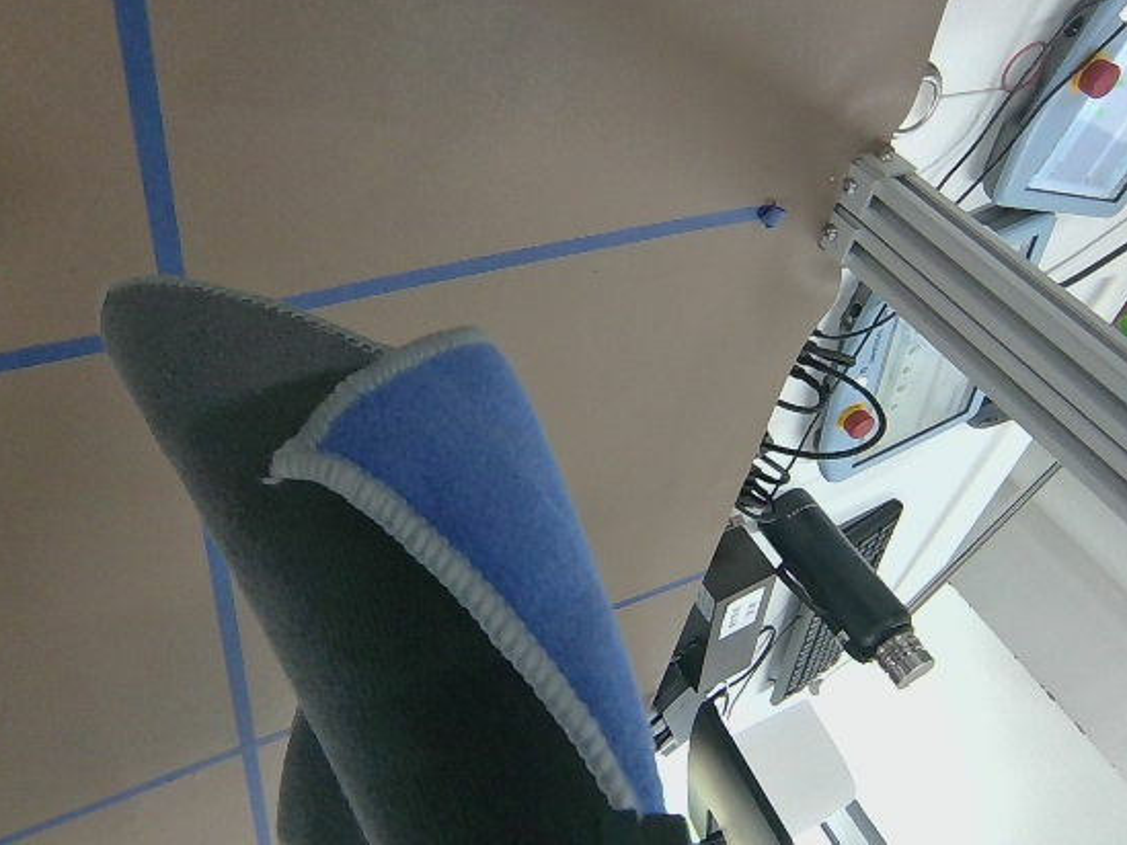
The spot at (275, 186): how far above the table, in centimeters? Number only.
0.0
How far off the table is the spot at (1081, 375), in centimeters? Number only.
18.1
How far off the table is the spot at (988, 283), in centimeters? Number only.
11.7
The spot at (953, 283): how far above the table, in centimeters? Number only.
9.9
